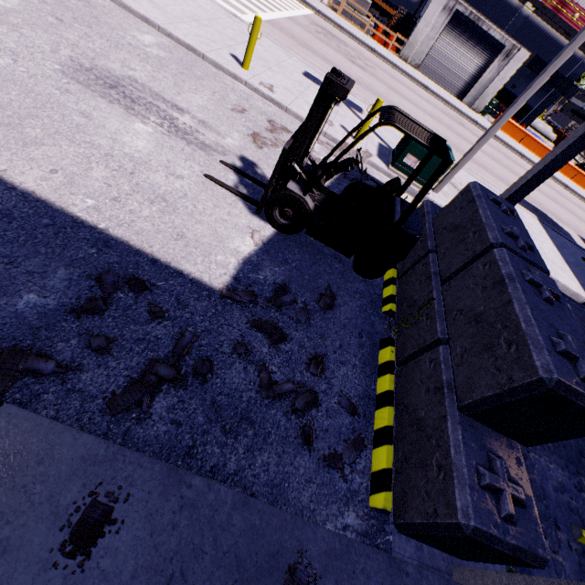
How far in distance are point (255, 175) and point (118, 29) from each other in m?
5.10

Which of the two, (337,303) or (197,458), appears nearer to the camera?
(197,458)

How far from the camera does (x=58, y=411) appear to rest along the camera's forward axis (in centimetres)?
242

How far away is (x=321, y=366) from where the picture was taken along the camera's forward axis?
3791mm

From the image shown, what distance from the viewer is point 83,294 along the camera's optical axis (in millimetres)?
3035

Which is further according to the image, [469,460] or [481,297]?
[481,297]

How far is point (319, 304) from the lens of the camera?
4410mm

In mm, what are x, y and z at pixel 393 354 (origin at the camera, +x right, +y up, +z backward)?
(1472, -899, -4262)

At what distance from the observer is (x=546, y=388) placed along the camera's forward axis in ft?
8.04

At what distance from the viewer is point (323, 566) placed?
2.26 meters

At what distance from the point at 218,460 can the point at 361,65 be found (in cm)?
2195

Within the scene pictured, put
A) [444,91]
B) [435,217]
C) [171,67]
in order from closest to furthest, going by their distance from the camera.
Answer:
[435,217] → [171,67] → [444,91]

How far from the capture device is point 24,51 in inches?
191

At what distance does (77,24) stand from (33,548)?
8.81 metres

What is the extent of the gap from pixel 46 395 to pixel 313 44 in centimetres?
1921

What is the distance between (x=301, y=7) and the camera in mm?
20391

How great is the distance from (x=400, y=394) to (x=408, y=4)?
40.2 meters

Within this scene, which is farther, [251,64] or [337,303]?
[251,64]

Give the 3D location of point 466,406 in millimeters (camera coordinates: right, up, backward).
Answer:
(1787, -1168, -3002)

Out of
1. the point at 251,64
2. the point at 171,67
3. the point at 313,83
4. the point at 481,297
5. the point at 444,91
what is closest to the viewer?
the point at 481,297

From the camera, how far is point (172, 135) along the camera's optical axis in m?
5.27

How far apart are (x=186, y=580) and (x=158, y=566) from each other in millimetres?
208

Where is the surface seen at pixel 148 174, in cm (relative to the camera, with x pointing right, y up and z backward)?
(-219, 180, -445)
